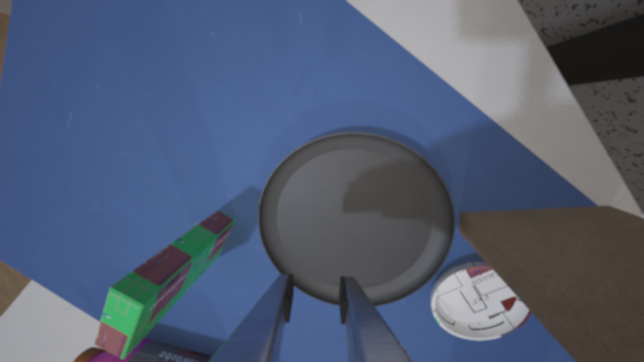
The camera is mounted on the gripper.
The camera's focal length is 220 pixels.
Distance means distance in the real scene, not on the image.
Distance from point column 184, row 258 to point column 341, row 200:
11 cm
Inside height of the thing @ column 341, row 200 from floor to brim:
1 cm
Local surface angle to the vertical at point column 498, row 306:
90°
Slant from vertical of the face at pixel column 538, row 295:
0°
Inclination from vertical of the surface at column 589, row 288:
0°
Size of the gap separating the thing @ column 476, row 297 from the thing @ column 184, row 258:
17 cm
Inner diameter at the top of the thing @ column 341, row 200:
15 cm
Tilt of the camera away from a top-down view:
19°
